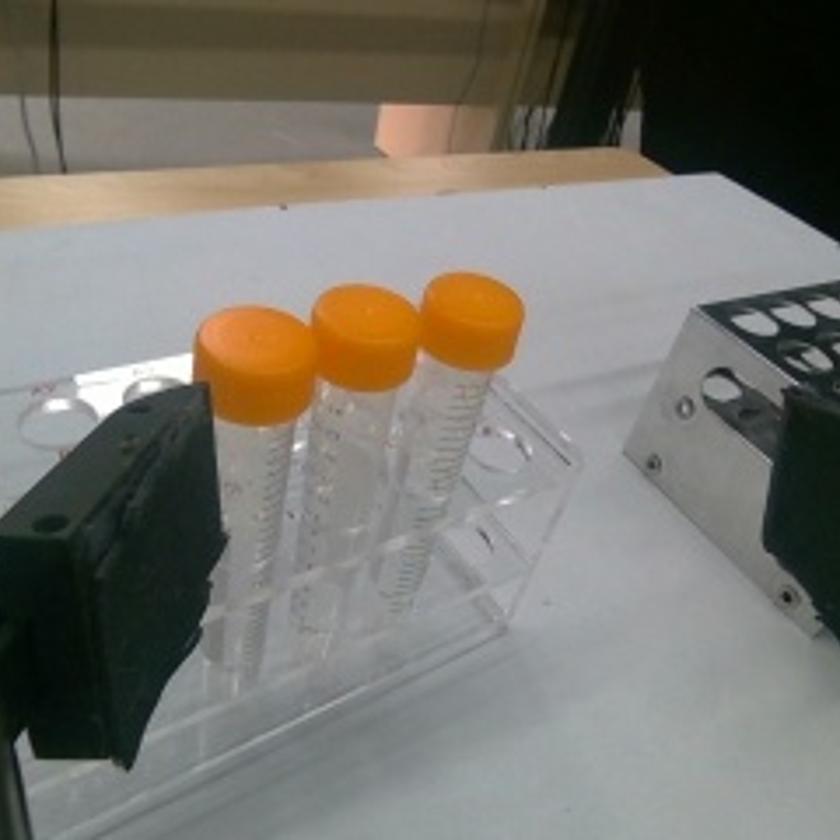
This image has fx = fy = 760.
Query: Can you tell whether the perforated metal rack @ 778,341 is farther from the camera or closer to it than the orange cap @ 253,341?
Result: farther
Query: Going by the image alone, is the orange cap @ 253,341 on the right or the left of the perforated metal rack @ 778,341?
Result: left
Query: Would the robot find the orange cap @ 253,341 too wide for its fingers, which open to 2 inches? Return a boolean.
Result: false
